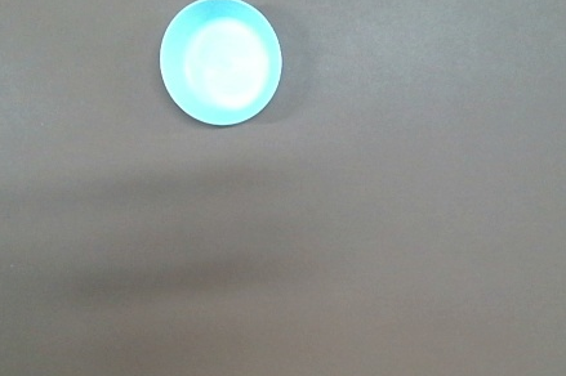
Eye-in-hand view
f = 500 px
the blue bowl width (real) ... 12.6 centimeters
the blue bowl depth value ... 52.5 centimeters
